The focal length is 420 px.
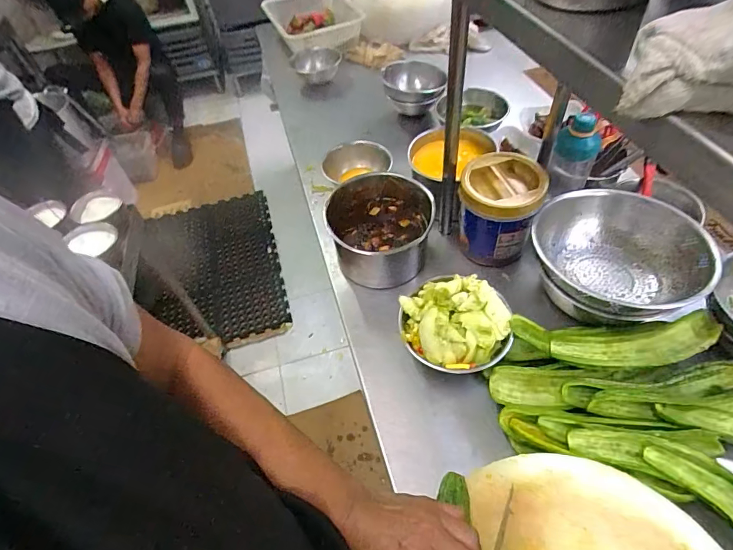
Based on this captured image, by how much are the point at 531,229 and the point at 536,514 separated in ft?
1.359

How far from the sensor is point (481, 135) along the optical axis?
38.02 inches

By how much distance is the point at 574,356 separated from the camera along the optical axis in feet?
1.940

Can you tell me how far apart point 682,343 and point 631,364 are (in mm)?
73

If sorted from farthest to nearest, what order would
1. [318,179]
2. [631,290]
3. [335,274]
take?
[318,179], [335,274], [631,290]

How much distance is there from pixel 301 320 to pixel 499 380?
1.400 meters

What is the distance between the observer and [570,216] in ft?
2.422

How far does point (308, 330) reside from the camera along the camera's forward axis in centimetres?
188.0

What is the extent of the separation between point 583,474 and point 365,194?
0.591 meters

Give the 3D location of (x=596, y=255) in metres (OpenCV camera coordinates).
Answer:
(0.397, -0.033, 0.727)

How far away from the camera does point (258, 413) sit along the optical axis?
1.490ft

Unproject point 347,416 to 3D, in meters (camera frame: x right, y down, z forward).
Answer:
(-0.074, 0.530, 1.585)

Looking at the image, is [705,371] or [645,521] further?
[705,371]

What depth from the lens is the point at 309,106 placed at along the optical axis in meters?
1.431

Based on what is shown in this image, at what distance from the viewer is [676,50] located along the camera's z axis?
24.5 centimetres

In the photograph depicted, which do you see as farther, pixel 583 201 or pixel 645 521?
pixel 583 201

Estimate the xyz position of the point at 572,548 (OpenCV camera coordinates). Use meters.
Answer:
(0.225, 0.299, 0.460)

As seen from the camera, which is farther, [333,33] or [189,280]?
[189,280]

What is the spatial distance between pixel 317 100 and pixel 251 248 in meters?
1.110

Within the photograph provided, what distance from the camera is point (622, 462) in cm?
54.0

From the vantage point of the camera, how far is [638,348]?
1.924 ft

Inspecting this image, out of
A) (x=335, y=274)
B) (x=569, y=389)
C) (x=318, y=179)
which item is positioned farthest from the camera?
(x=318, y=179)

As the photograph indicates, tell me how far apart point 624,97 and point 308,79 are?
1.261 meters
